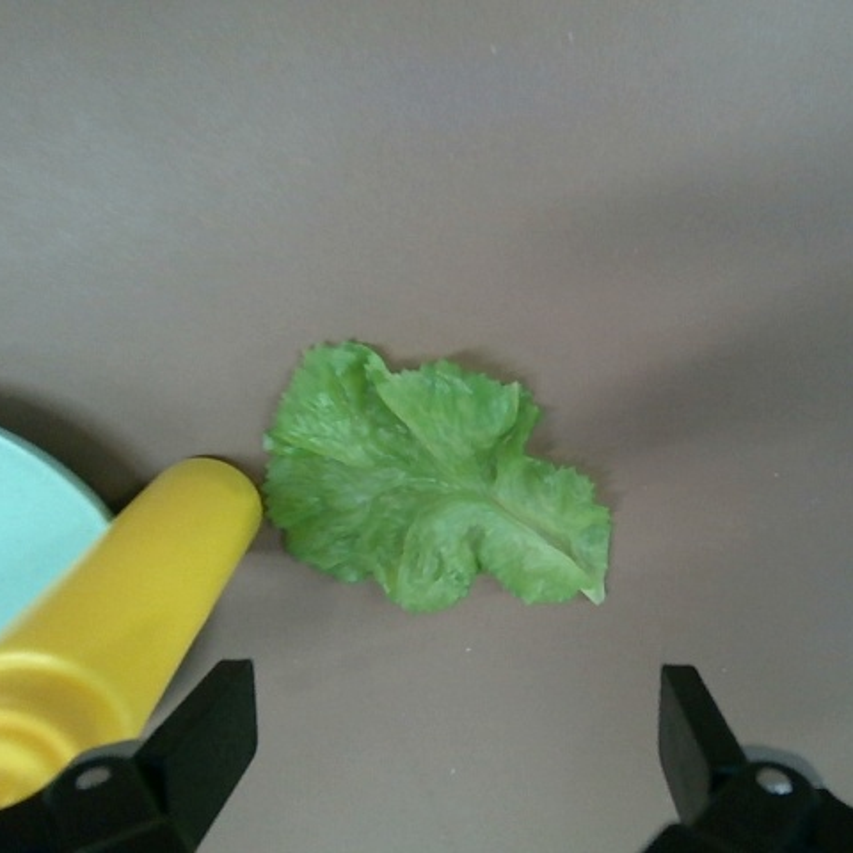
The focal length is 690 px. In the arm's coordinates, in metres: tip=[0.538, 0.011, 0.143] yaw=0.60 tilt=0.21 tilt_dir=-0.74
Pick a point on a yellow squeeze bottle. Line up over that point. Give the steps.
Yellow squeeze bottle: pixel (71, 683)
Going straight down, the gripper lands at: (464, 469)
Gap right in the picture ≈ -0.097 m
Gap up in the picture ≈ -0.004 m
Picture right, in the arm's axes = (cos(yaw), sin(yaw)) = (cos(0.60), sin(0.60)) = (0.825, 0.565)
Picture up, in the arm's axes = (-sin(yaw), cos(yaw)) = (-0.565, 0.825)
Move = gap right · picture right + gap up · picture up = -0.097 · (0.825, 0.565) + (-0.004) · (-0.565, 0.825) = (-0.078, -0.058) m
Target = tip + move = (0.538, 0.011) + (-0.078, -0.058) = (0.460, -0.047) m
Length of the move = √((-0.078)² + (-0.058)²) = 0.097 m
Lined up to begin with (within 0.02 m)? 0.097 ≥ 0.02, so no
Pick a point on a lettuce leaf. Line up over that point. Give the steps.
Lettuce leaf: pixel (404, 484)
Going straight down, the gripper lands at: (464, 469)
Gap right in the picture ≈ -0.026 m
Gap up in the picture ≈ -0.008 m
Picture right, in the arm's axes = (cos(yaw), sin(yaw)) = (cos(0.60), sin(0.60)) = (0.825, 0.565)
Picture up, in the arm's axes = (-sin(yaw), cos(yaw)) = (-0.565, 0.825)
Move = gap right · picture right + gap up · picture up = -0.026 · (0.825, 0.565) + (-0.008) · (-0.565, 0.825) = (-0.017, -0.021) m
Target = tip + move = (0.538, 0.011) + (-0.017, -0.021) = (0.521, -0.010) m
Length of the move = √((-0.017)² + (-0.021)²) = 0.027 m
Lined up to begin with (within 0.02 m)? 0.027 ≥ 0.02, so no
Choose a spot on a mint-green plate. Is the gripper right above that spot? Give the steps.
Mint-green plate: pixel (16, 516)
Going straight down, the gripper lands at: (464, 469)
Gap right in the picture ≈ -0.194 m
Gap up in the picture ≈ -0.018 m
Picture right, in the arm's axes = (cos(yaw), sin(yaw)) = (cos(0.60), sin(0.60)) = (0.825, 0.565)
Picture up, in the arm's axes = (-sin(yaw), cos(yaw)) = (-0.565, 0.825)
Move = gap right · picture right + gap up · picture up = -0.194 · (0.825, 0.565) + (-0.018) · (-0.565, 0.825) = (-0.150, -0.124) m
Target = tip + move = (0.538, 0.011) + (-0.150, -0.124) = (0.388, -0.113) m
Length of the move = √((-0.150)² + (-0.124)²) = 0.195 m
Lined up (within 0.02 m)? 0.195 ≥ 0.02, so no
